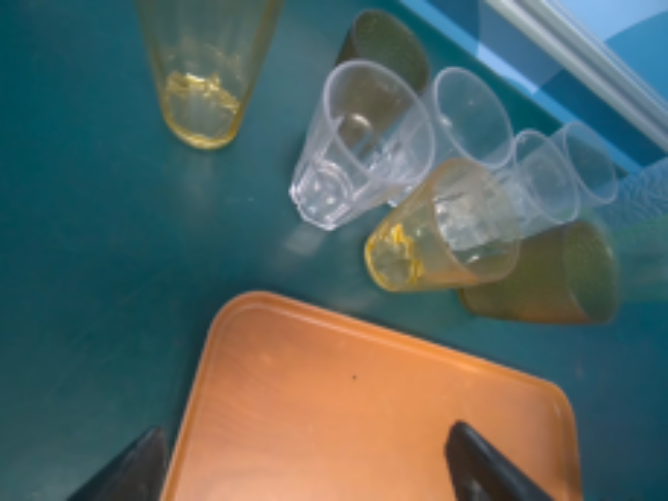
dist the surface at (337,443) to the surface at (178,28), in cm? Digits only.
24.9

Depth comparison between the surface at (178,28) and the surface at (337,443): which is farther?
surface at (337,443)

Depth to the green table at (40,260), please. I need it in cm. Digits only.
14.9

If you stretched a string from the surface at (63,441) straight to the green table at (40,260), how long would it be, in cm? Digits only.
9.8

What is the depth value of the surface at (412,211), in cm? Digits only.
20.0

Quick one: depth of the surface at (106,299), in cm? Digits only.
15.9

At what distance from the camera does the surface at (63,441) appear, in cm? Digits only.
13.0

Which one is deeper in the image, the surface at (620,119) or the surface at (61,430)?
surface at (620,119)

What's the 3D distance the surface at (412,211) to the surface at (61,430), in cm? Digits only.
24.2

